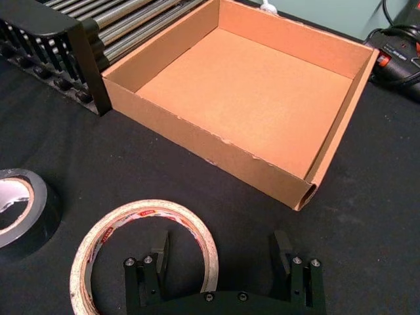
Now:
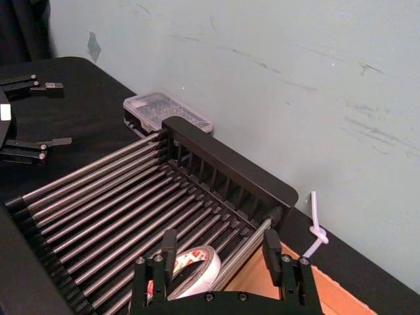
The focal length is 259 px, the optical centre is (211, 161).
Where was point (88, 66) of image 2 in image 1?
out of view
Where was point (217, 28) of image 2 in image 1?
out of view
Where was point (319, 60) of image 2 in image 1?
out of view
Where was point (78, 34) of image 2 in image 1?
out of view
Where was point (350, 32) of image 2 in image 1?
out of view
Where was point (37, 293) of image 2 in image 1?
out of view
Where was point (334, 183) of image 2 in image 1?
out of view
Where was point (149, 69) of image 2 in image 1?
out of view
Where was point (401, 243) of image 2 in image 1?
out of view
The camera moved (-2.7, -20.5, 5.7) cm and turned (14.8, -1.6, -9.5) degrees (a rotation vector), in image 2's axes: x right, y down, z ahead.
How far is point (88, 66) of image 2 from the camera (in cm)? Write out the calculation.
In image 1: out of view, so can't triangulate
Depth ≈ 69.7 cm
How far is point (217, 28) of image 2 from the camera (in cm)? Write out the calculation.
In image 1: out of view, so can't triangulate
Depth ≈ 38.5 cm
